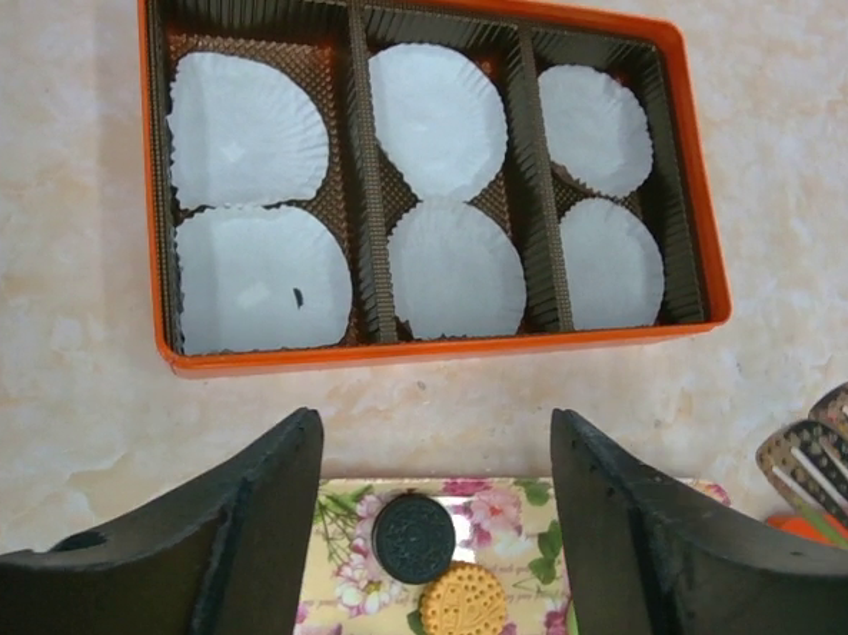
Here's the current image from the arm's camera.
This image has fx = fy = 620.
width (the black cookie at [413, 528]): 4.5 cm
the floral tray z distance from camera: 32.5 cm
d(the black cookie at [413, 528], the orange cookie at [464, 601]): 4.9 cm
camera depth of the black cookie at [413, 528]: 33.2 cm
